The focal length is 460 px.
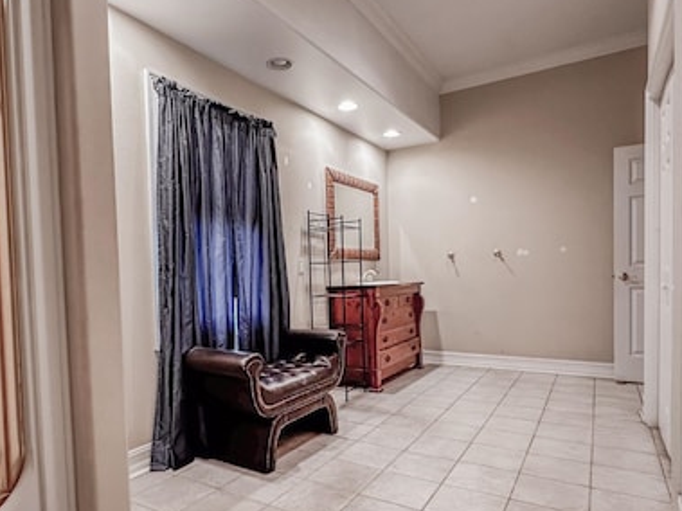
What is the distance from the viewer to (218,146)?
10.0ft

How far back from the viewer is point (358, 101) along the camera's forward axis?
4082 millimetres

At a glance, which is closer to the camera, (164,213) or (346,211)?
(164,213)

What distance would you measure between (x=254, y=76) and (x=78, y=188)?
2551mm

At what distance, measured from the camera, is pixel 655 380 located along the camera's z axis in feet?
10.5

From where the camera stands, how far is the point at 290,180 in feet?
13.0

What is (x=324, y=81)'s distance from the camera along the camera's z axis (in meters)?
3.63

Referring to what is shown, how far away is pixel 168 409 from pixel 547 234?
13.0 feet

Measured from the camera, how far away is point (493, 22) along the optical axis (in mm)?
4167

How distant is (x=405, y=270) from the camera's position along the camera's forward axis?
18.3 feet

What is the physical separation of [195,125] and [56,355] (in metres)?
2.02

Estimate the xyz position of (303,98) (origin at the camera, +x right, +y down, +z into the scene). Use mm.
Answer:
(-351, -1299, 3965)

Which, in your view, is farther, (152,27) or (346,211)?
(346,211)

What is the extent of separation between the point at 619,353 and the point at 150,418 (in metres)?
4.00

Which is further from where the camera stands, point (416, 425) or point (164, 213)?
point (416, 425)

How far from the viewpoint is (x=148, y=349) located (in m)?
2.58

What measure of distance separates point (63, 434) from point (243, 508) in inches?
44.8

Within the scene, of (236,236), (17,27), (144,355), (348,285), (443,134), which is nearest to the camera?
(17,27)

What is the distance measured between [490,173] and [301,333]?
9.59 ft

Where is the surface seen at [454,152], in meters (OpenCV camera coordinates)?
(1.19, -1.10, 5.32)

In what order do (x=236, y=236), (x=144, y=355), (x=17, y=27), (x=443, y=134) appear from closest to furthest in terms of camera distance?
(x=17, y=27) < (x=144, y=355) < (x=236, y=236) < (x=443, y=134)

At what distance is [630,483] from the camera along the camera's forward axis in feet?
7.65

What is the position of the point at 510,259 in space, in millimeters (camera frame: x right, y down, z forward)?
(1707, 78, 4991)
